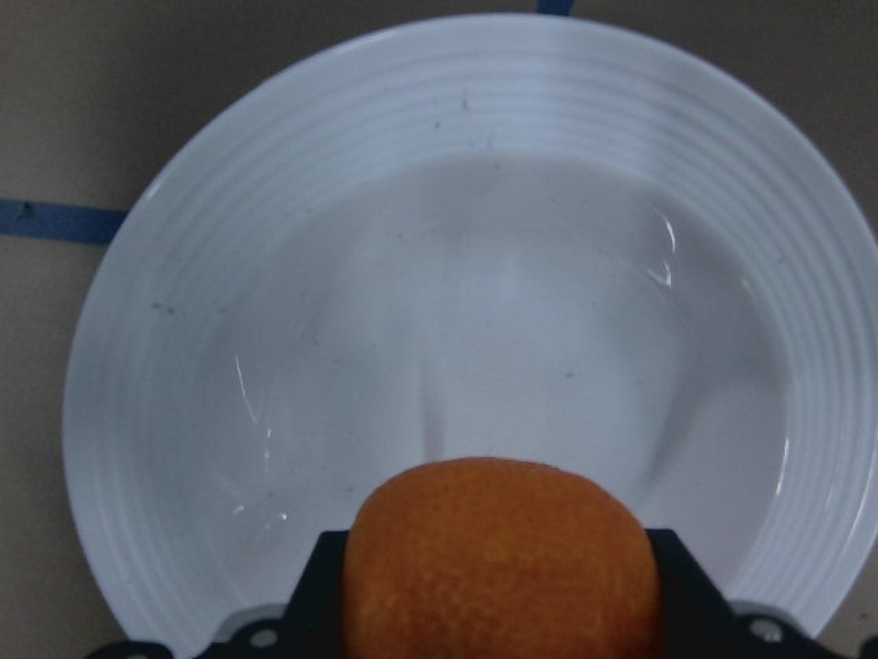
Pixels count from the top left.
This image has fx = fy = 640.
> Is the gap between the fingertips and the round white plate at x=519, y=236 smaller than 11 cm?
Yes.
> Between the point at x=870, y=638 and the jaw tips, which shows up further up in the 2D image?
The jaw tips.
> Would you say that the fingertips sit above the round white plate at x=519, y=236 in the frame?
No.
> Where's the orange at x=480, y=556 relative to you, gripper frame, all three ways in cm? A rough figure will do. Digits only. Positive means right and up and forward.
[0, 2, -3]
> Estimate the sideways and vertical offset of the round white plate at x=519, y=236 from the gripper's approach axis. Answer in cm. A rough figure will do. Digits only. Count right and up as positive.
[1, 8]
